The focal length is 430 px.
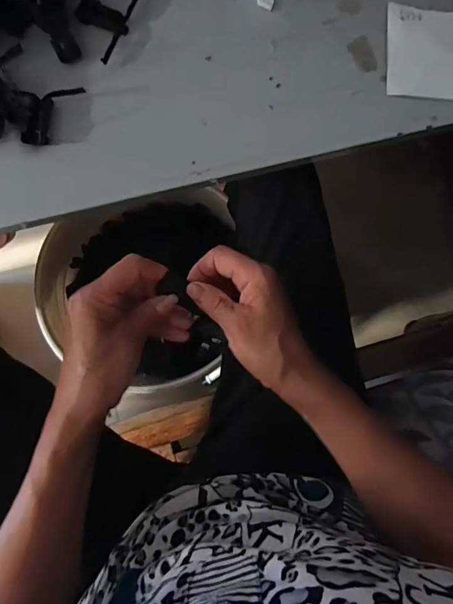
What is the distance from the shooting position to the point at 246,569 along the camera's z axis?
0.25 meters

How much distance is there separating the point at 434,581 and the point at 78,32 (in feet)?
1.61

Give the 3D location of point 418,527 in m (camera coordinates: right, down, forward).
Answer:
(0.142, 0.165, 0.322)

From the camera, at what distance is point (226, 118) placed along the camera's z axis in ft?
1.29

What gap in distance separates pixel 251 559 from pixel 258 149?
319mm

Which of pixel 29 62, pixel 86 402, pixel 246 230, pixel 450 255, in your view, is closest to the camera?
pixel 86 402

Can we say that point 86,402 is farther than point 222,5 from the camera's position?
No

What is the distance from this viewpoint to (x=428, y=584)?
9.11 inches

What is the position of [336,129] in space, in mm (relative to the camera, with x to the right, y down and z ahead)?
(104, -163, 395)

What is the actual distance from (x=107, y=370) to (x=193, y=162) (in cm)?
20.2

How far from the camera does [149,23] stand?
0.40m

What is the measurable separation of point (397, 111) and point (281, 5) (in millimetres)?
154

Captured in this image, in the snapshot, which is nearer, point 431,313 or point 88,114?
point 88,114

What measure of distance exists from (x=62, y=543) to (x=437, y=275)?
855 mm

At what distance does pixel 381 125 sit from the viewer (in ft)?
1.30

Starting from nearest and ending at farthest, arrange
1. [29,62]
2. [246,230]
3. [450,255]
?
[29,62] < [246,230] < [450,255]

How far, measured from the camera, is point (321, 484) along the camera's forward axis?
401 mm

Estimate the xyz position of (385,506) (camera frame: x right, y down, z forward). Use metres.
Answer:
(0.121, 0.155, 0.334)

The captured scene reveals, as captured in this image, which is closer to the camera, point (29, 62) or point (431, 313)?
point (29, 62)

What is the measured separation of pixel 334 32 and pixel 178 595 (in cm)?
47.1

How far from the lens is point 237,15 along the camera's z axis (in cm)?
40.2

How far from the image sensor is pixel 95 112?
1.284 ft

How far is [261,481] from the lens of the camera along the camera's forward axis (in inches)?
15.82
